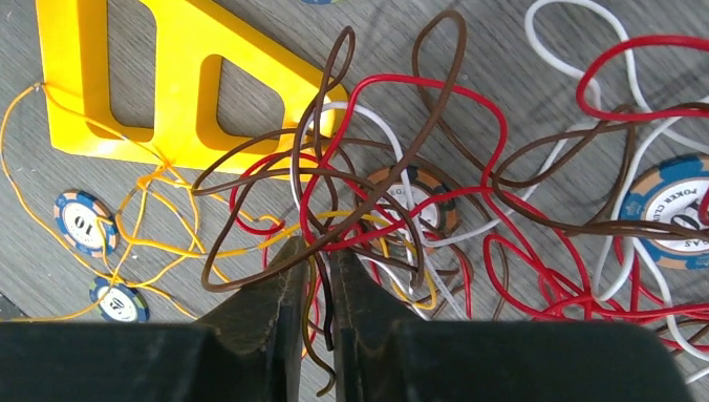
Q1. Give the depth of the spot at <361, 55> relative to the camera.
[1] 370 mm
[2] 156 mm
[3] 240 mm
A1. 2

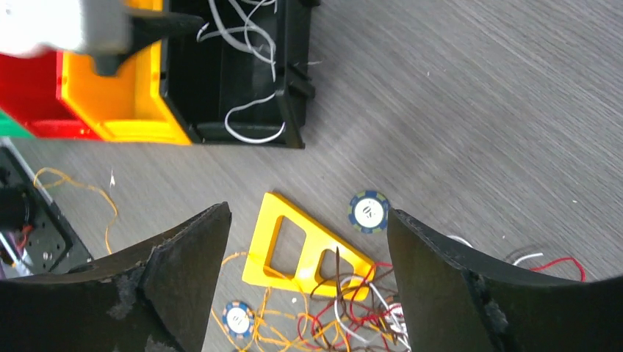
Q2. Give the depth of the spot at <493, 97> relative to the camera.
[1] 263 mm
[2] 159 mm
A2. 1

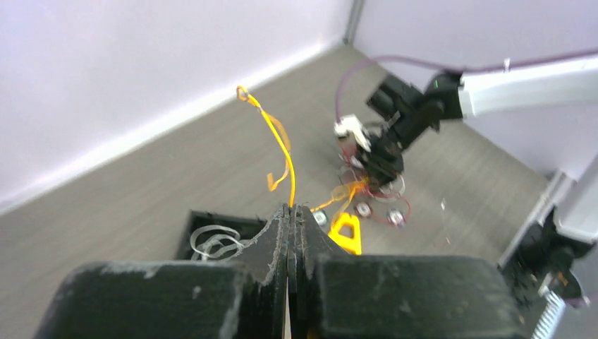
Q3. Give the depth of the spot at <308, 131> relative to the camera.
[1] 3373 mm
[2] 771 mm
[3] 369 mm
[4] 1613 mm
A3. 2

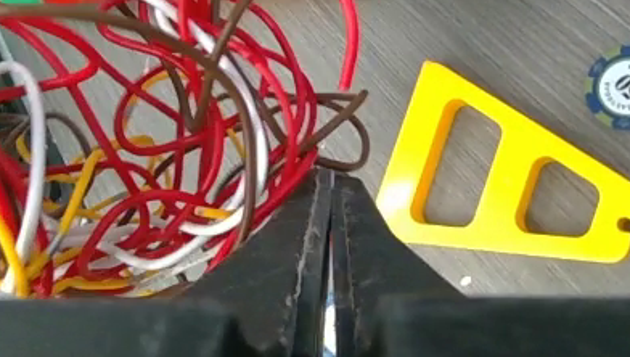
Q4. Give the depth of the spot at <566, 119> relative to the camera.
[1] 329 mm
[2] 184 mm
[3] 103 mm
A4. 1

